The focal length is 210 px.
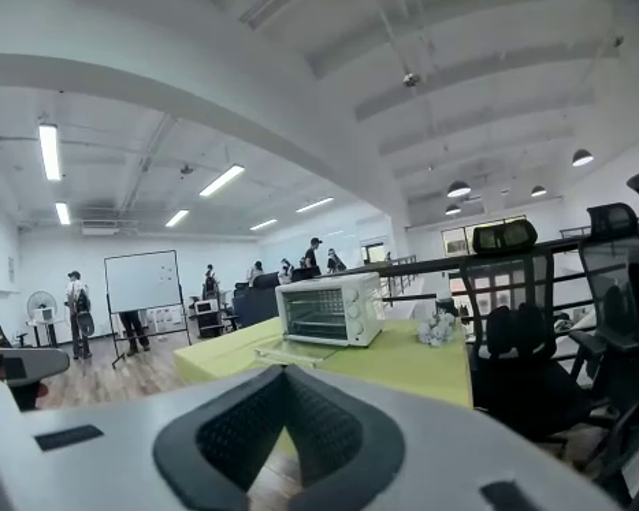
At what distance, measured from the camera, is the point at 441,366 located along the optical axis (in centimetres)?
53.8

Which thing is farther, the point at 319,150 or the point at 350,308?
the point at 319,150

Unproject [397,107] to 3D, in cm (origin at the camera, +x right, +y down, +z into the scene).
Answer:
(139.4, -250.5, 312.2)

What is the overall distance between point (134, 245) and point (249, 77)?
5.267 m

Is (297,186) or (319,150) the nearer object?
(319,150)

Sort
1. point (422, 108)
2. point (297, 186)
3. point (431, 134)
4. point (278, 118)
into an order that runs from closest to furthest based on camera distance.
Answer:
1. point (278, 118)
2. point (422, 108)
3. point (431, 134)
4. point (297, 186)

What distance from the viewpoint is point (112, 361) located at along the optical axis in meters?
2.165

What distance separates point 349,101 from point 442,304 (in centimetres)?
339.2

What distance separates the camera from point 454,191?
387.6 centimetres

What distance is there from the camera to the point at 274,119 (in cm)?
151.4

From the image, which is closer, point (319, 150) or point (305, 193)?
point (319, 150)

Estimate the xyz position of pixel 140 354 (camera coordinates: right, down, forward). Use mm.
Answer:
(-3065, 1738, 2565)

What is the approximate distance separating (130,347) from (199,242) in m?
3.484

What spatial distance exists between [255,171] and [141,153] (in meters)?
2.388

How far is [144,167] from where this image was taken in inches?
111.83

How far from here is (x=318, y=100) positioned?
2339 mm

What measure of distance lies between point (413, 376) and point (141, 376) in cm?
312.3

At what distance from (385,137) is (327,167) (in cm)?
253.0

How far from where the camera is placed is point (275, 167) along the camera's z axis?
439.8cm

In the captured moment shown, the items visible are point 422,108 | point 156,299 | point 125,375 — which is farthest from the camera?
point 422,108

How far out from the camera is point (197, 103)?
3.171 ft

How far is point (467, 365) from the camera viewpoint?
0.511 m

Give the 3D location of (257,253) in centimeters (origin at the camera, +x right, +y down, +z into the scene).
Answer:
(-183.4, -7.1, 602.5)
